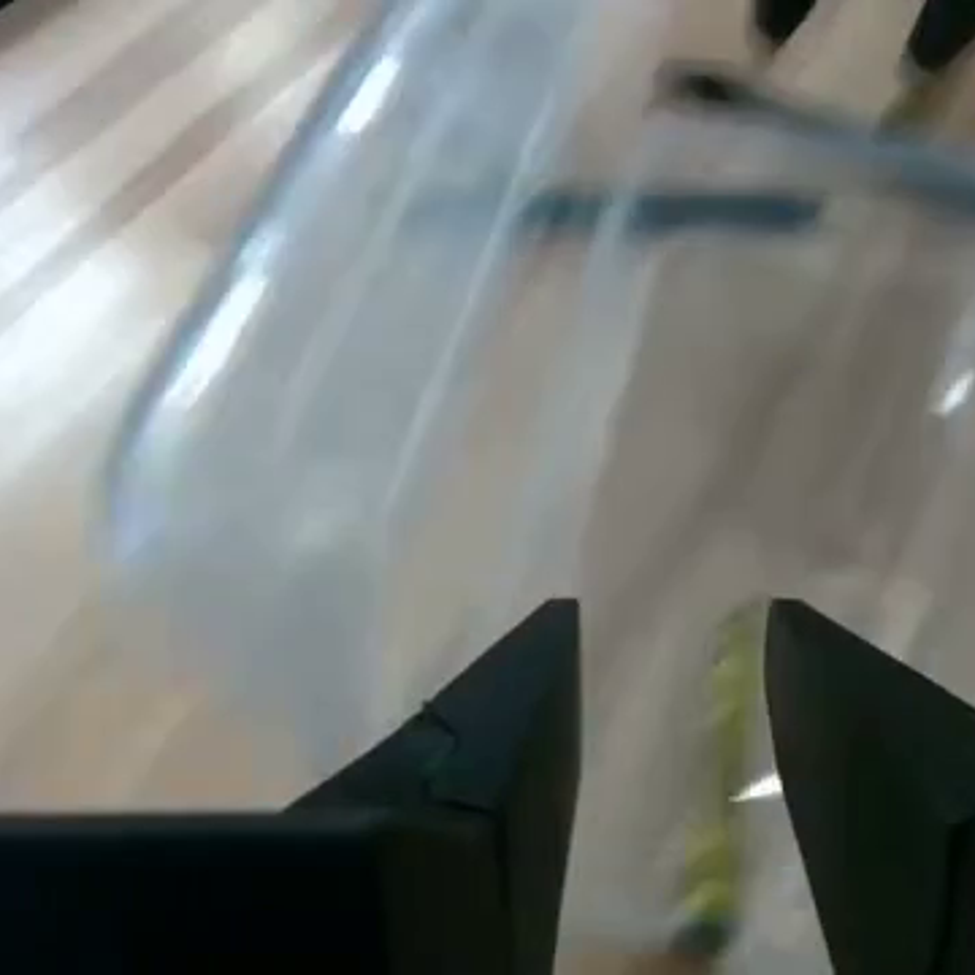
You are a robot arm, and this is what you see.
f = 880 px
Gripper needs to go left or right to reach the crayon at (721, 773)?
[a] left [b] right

b

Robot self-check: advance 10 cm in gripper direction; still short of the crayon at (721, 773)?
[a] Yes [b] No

b

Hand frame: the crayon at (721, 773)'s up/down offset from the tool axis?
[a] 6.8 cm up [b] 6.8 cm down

b

